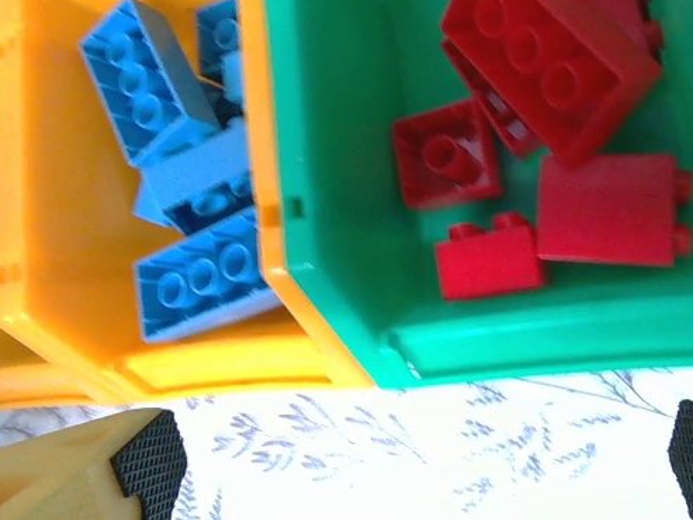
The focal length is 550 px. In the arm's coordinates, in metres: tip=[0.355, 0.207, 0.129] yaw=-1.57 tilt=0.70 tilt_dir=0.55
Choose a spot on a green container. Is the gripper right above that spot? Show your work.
Green container: at (557, 338)
Where the gripper would land: (532, 373)
Offset right in the image ≈ 0.008 m
Offset up in the image ≈ 0.011 m
Image right, in the arm's axes = (cos(yaw), sin(yaw)) = (cos(-1.57), sin(-1.57)) = (0.001, -1.000)
Image up, in the arm's axes = (-sin(yaw), cos(yaw)) = (1.000, 0.001)
Move = offset right × image right + offset up × image up = 0.008 × (0.001, -1.000) + 0.011 × (1.000, 0.001) = (0.011, -0.008) m
New position = tip + move = (0.355, 0.207) + (0.011, -0.008) = (0.366, 0.199) m
Length of the move = √(0.011² + (-0.008)²) = 0.014 m
Lined up (within 0.02 m)? 0.014 < 0.02, so yes
